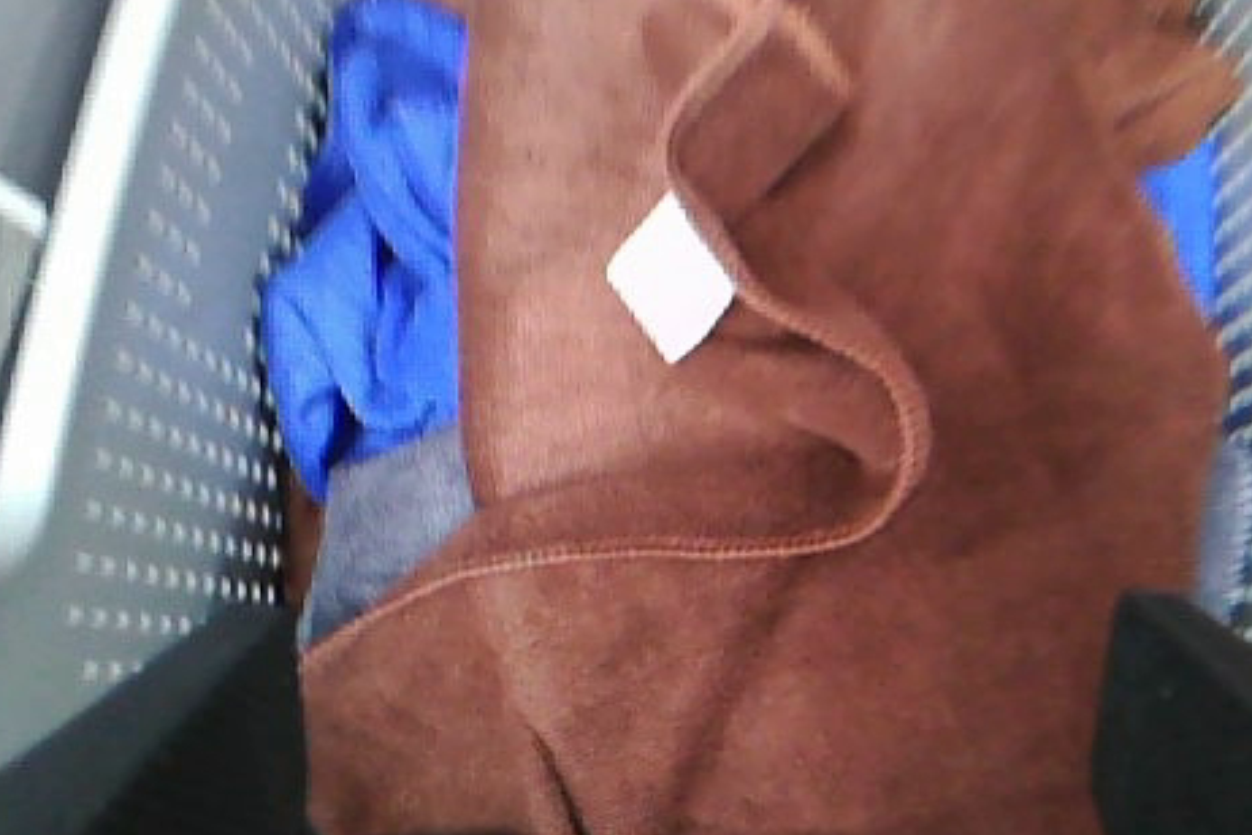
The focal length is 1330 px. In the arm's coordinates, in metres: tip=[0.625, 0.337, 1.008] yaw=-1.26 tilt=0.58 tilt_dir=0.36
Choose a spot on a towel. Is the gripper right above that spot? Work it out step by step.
Towel: pixel (757, 565)
Going straight down, the gripper lands at: (702, 664)
Error right in the image ≈ 0.012 m
Error up in the image ≈ 0.020 m
Image right, in the arm's axes = (cos(yaw), sin(yaw)) = (cos(-1.26), sin(-1.26)) = (0.306, -0.952)
Image up, in the arm's axes = (-sin(yaw), cos(yaw)) = (0.952, 0.306)
Move = error right · image right + error up · image up = 0.012 · (0.306, -0.952) + 0.020 · (0.952, 0.306) = (0.023, -0.005) m
Target = tip + move = (0.625, 0.337) + (0.023, -0.005) = (0.648, 0.332) m
Length of the move = √(0.023² + (-0.005)²) = 0.024 m
Lined up (within 0.02 m)? 0.024 ≥ 0.02, so no
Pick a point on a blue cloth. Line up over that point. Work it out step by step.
Blue cloth: pixel (378, 272)
Going straight down, the gripper lands at: (702, 664)
Error right in the image ≈ -0.087 m
Error up in the image ≈ 0.098 m
Image right, in the arm's axes = (cos(yaw), sin(yaw)) = (cos(-1.26), sin(-1.26)) = (0.306, -0.952)
Image up, in the arm's axes = (-sin(yaw), cos(yaw)) = (0.952, 0.306)
Move = error right · image right + error up · image up = -0.087 · (0.306, -0.952) + 0.098 · (0.952, 0.306) = (0.067, 0.113) m
Target = tip + move = (0.625, 0.337) + (0.067, 0.113) = (0.692, 0.450) m
Length of the move = √(0.067² + 0.113²) = 0.131 m
Lined up already (within 0.02 m)? 0.131 ≥ 0.02, so no
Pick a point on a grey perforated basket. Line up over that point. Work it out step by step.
Grey perforated basket: pixel (161, 296)
Going straight down, the gripper lands at: (702, 664)
Error right in the image ≈ -0.117 m
Error up in the image ≈ 0.075 m
Image right, in the arm's axes = (cos(yaw), sin(yaw)) = (cos(-1.26), sin(-1.26)) = (0.306, -0.952)
Image up, in the arm's axes = (-sin(yaw), cos(yaw)) = (0.952, 0.306)
Move = error right · image right + error up · image up = -0.117 · (0.306, -0.952) + 0.075 · (0.952, 0.306) = (0.036, 0.134) m
Target = tip + move = (0.625, 0.337) + (0.036, 0.134) = (0.661, 0.471) m
Length of the move = √(0.036² + 0.134²) = 0.139 m
Lined up already (within 0.02 m)? 0.139 ≥ 0.02, so no
